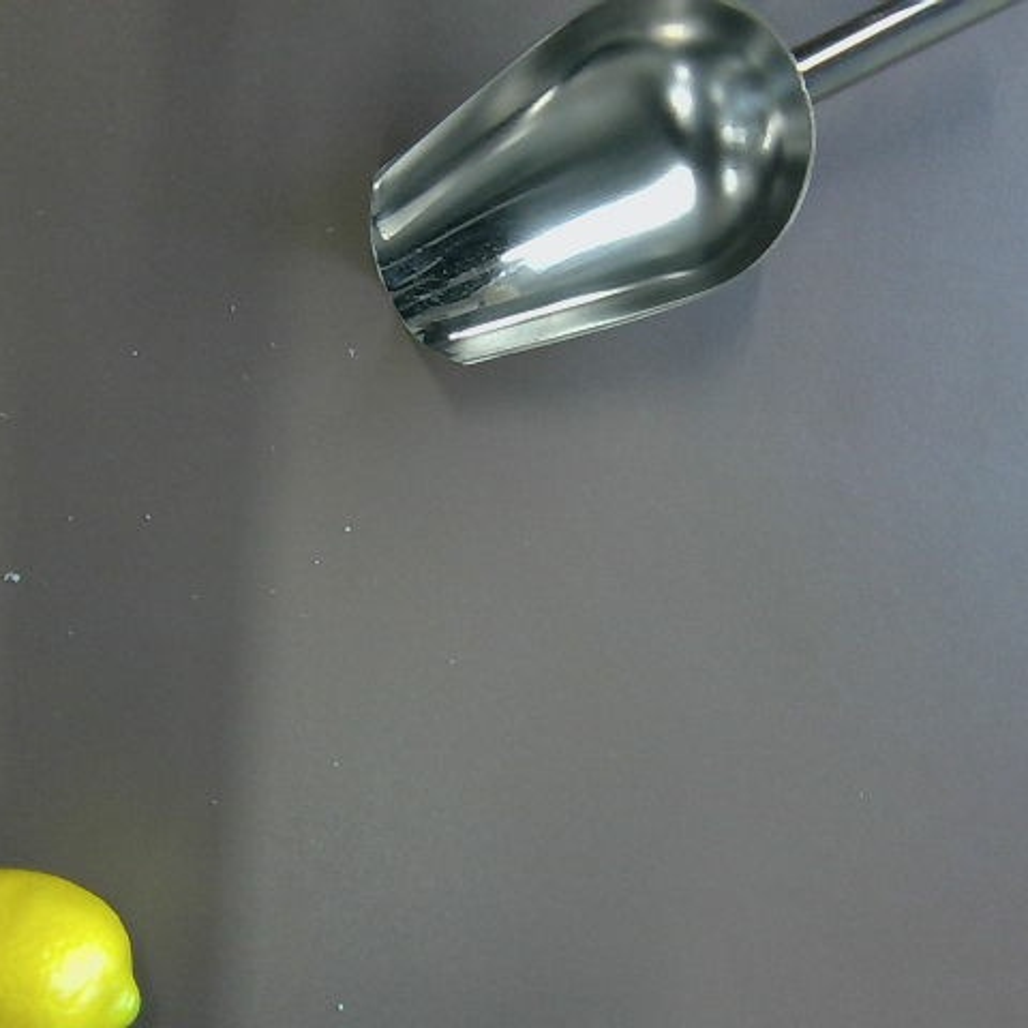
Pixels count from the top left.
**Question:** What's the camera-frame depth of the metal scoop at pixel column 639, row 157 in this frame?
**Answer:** 12.8 inches

